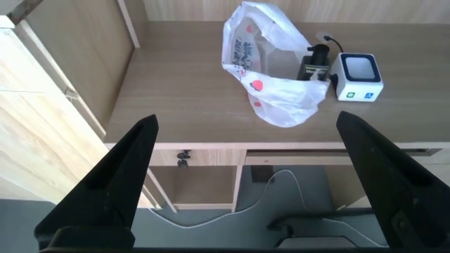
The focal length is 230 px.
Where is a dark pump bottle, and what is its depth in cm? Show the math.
Pixel: (316, 62)
Edge pixels: (301, 62), (328, 62)
Size in the image = 328 - 301 = 27 px
Actual size ≈ 5.9 cm
Depth = focal length · actual size / size in the image = 230 · 5.9 / 27 = 50.3 cm
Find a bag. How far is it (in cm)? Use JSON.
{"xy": [264, 45], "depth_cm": 68.1}
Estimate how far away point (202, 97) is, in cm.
59.1
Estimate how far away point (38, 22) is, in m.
0.361
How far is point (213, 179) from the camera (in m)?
1.113
